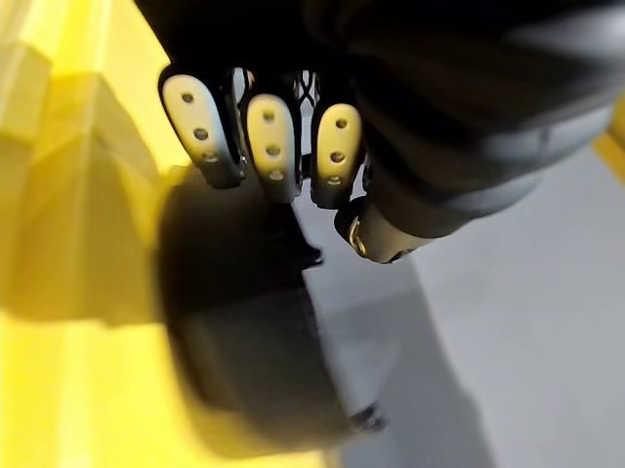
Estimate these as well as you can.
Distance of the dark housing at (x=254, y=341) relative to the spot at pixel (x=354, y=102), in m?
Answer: 0.107 metres
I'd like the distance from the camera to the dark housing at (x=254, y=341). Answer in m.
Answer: 0.136 metres
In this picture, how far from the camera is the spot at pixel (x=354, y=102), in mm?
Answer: 86 millimetres
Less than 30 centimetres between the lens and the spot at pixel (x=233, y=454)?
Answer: yep
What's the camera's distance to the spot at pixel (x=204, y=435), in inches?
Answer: 5.5 inches
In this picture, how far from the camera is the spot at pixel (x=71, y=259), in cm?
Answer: 9.4 centimetres
